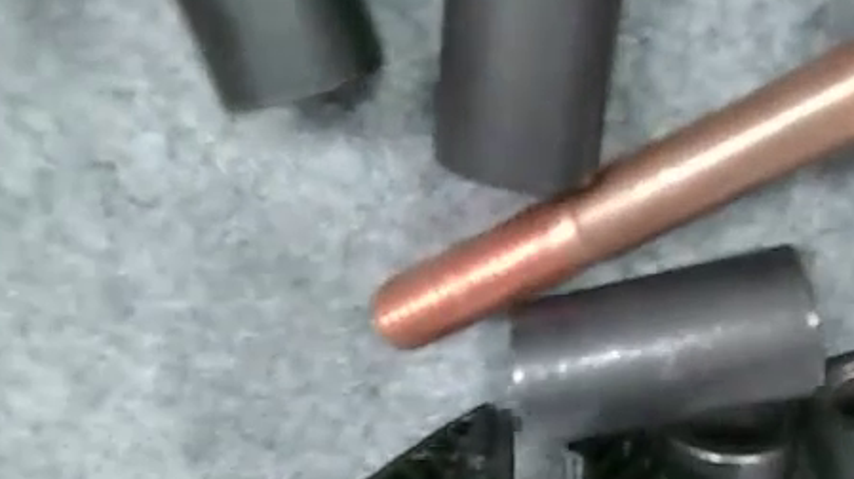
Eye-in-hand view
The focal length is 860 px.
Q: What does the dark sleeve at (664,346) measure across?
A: 1.7 cm
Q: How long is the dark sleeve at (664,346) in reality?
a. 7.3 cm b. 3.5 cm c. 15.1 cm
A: b. 3.5 cm
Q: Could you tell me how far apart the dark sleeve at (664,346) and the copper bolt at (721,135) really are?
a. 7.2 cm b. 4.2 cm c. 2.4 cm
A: c. 2.4 cm
